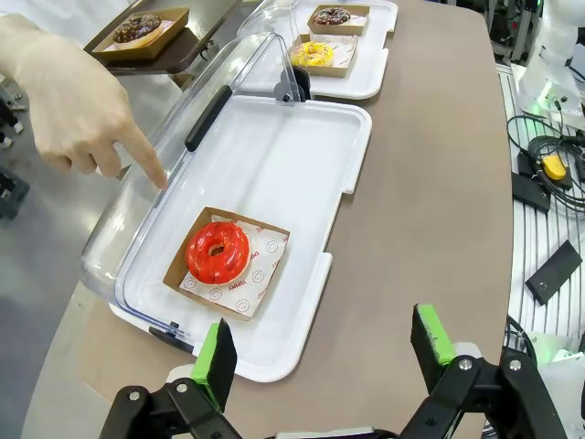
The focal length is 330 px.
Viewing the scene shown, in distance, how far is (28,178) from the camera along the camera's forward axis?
5.656ft

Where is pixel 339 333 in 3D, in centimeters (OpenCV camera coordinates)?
(6.6, 13.4, 39.8)

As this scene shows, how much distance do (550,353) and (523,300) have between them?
0.419 feet

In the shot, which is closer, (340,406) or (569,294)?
(340,406)

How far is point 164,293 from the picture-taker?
42.1cm

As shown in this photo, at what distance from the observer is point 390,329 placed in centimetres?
39.7

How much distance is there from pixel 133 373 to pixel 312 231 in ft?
1.023

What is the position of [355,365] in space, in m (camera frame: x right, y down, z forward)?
(0.084, 0.170, 0.377)

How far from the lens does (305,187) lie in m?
0.502

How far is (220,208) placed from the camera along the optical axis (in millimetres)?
489

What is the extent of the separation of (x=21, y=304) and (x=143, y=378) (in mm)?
1476

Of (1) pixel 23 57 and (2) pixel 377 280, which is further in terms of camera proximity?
(2) pixel 377 280

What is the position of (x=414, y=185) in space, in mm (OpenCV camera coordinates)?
(207, -67, 510)

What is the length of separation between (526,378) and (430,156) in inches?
20.75

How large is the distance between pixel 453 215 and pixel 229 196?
351mm

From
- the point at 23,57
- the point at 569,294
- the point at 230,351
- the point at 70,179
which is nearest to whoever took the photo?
the point at 230,351

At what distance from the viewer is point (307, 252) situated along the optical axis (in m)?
0.447

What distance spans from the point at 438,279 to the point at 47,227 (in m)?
1.886

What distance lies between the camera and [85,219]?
1.517 metres

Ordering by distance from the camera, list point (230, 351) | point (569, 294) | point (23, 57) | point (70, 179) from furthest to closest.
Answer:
point (70, 179)
point (569, 294)
point (23, 57)
point (230, 351)

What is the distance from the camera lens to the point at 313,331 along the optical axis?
1.314ft

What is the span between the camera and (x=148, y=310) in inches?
15.98
